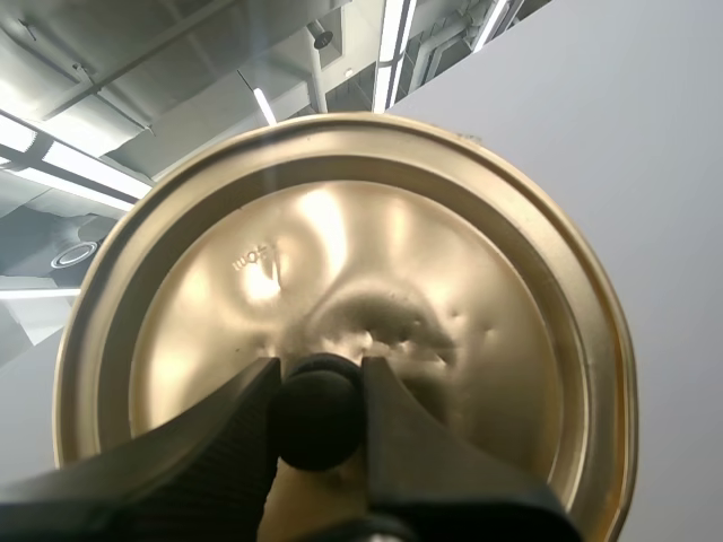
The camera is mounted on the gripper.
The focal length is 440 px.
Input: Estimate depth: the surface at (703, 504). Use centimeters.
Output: 39.4 centimeters
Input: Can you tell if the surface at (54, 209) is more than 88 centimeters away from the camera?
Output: Yes
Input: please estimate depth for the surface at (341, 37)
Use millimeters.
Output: 1904 millimeters
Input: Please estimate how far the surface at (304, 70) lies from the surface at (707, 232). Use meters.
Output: 1.848 meters
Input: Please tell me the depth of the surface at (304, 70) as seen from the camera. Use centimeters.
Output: 194.6 centimeters
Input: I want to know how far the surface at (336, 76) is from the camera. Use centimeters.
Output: 214.4 centimeters
